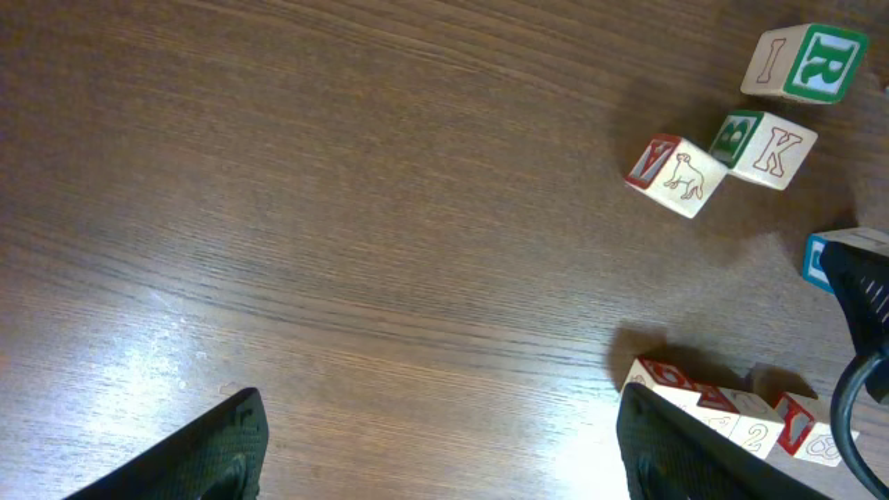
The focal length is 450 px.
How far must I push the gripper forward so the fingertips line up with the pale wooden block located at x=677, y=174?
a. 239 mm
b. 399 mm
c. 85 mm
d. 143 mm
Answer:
d
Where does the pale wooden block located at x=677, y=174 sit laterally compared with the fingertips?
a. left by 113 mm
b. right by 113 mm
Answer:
b
